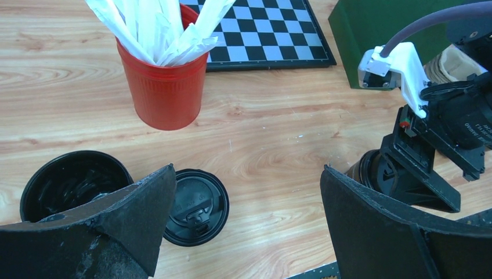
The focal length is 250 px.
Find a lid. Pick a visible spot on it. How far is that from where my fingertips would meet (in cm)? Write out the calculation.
Where the fingertips would meet: at (248, 171), depth: about 14.9 cm
Lid: at (199, 214), depth: about 31.0 cm
Ahead = object depth - fingertip depth = 31.0 - 14.9 = 16.1 cm
Right of the fingertips: about -6.2 cm
Down from the fingertips: about 7.2 cm
Total distance = sqrt(ahead^2 + right^2 + down^2) = sqrt(16.1^2 + (-6.2)^2 + 7.2^2) = 18.7 cm
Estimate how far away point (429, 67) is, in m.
0.544
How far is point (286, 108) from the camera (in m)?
0.474
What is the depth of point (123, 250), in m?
0.086
